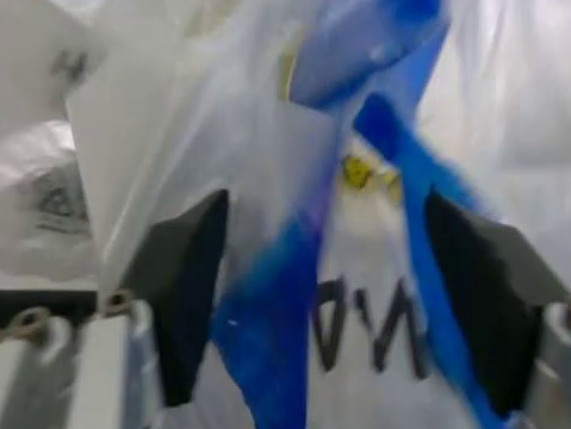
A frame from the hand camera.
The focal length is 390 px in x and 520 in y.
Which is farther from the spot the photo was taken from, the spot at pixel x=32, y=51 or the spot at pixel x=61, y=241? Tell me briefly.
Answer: The spot at pixel x=61, y=241, I'd say.
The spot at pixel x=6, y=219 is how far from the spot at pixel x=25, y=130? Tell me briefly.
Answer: Roughly 5.1 cm in a straight line.
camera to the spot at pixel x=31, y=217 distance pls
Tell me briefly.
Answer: I'd estimate 24.5 cm.
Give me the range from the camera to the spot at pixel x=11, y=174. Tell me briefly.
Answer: Around 22.6 cm.
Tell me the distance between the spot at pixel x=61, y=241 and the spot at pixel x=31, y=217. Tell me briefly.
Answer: Roughly 2.4 cm.
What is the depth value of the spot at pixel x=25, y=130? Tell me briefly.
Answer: 21.7 cm from the camera.
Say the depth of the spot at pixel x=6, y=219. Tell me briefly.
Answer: It's about 23.9 cm away.
